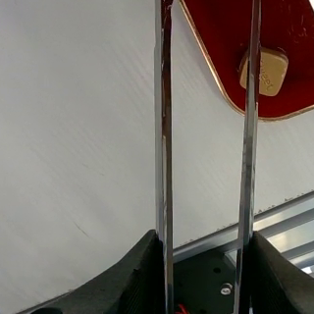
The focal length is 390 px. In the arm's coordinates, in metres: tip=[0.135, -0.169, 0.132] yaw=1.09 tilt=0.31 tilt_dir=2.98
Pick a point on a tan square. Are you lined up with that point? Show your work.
Tan square: pixel (264, 71)
Going straight down, the gripper lands at: (223, 117)
Error right in the image: about 0.023 m
Error up in the image: about 0.036 m
Image right, in the arm's axes = (cos(yaw), sin(yaw)) = (cos(1.09), sin(1.09)) = (0.462, 0.887)
Image up, in the arm's axes = (-sin(yaw), cos(yaw)) = (-0.887, 0.462)
Move = error right * image right + error up * image up = 0.023 * (0.462, 0.887) + 0.036 * (-0.887, 0.462) = (-0.021, 0.037) m
Goal = tip + move = (0.135, -0.169) + (-0.021, 0.037) = (0.114, -0.132) m
Length of the move = sqrt((-0.021)^2 + 0.037^2) = 0.043 m
Lined up (within 0.02 m)? 0.043 >= 0.02, so no
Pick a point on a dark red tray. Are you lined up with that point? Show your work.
Dark red tray: pixel (309, 43)
Going straight down, the gripper lands at: (223, 117)
Error right in the image: about 0.048 m
Error up in the image: about 0.049 m
Image right, in the arm's axes = (cos(yaw), sin(yaw)) = (cos(1.09), sin(1.09)) = (0.462, 0.887)
Image up, in the arm's axes = (-sin(yaw), cos(yaw)) = (-0.887, 0.462)
Move = error right * image right + error up * image up = 0.048 * (0.462, 0.887) + 0.049 * (-0.887, 0.462) = (-0.021, 0.065) m
Goal = tip + move = (0.135, -0.169) + (-0.021, 0.065) = (0.114, -0.104) m
Length of the move = sqrt((-0.021)^2 + 0.065^2) = 0.068 m
Lined up (within 0.02 m)? 0.068 >= 0.02, so no
